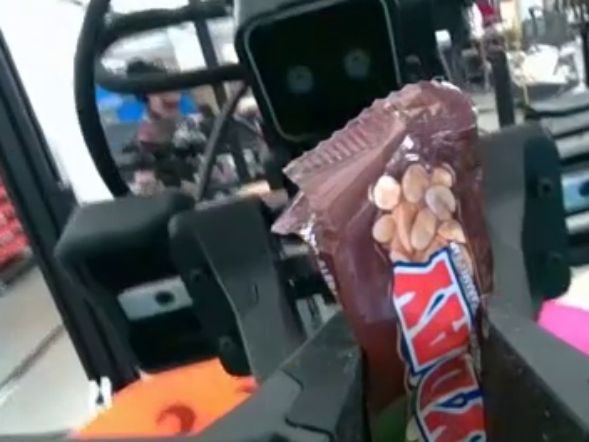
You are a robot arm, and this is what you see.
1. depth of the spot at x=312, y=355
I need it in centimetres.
7.8 cm
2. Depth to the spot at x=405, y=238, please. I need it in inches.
3.5 in
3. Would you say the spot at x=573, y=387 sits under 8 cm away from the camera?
yes
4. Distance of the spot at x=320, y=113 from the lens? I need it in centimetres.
17.0 cm
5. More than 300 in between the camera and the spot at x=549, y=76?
no
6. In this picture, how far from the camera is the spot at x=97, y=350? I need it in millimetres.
527 mm
